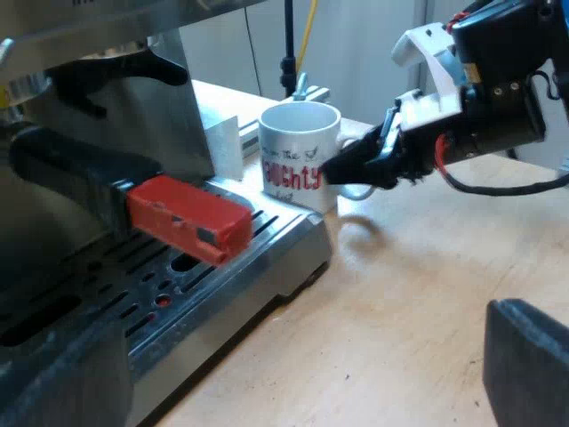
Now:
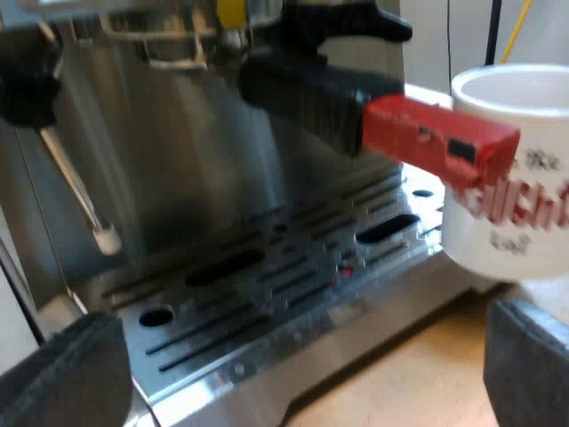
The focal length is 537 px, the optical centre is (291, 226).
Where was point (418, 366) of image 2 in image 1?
[240, 375]
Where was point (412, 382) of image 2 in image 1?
[236, 390]
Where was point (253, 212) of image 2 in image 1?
[64, 254]
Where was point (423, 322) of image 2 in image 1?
[243, 331]
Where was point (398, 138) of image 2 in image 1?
[159, 222]
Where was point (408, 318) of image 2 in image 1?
[226, 334]
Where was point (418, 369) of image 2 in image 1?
[240, 377]
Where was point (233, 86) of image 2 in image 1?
[6, 165]
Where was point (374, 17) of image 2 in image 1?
[152, 59]
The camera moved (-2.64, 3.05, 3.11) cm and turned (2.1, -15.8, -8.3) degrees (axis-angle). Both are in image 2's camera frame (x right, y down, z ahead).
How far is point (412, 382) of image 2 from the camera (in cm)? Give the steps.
In image 1: (236, 390)
Lens distortion: small
With the camera's turn undone = (236, 390) rotated by (-2.1, 15.8, 8.3) degrees = (360, 413)
Shift in x = 360 - 412 = -52 px
Pixels from centre = 360 - 291 = 69 px
Depth = (focal length · move right - pixels from centre · move ahead) / shift = (537 · (-2.64) - 69 · 3.11) / (-52) = (-1417.68 - 214.59) / (-52) = -1632.27 / (-52) = 31.4 cm
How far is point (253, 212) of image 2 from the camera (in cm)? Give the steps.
In image 1: (64, 254)
Lens distortion: small
With the camera's turn undone = (64, 254) rotated by (-2.1, 15.8, 8.3) degrees = (220, 251)
Shift in y = 251 - 212 = 39 px
Pixels from centre = 251 - 226 = 25 px
Depth = (focal length · move down - pixels from centre · move ahead) / shift = (537 · 3.05 - 25 · 3.11) / 39 = (1637.85 - 77.75) / 39 = 1560.1 / 39 = 40.0 cm
